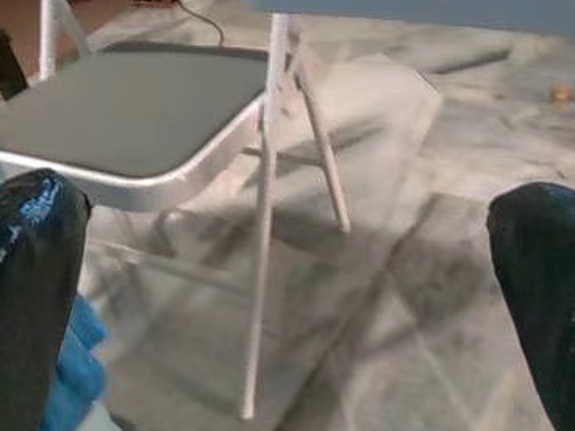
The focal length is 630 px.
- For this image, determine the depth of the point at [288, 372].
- 97.6 centimeters
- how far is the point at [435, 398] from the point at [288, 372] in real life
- 21.4 centimeters
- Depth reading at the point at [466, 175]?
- 125.7 centimeters
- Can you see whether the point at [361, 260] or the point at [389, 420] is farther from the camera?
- the point at [361, 260]
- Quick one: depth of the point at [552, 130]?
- 132.9 centimeters
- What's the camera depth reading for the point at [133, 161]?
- 71.9 centimeters
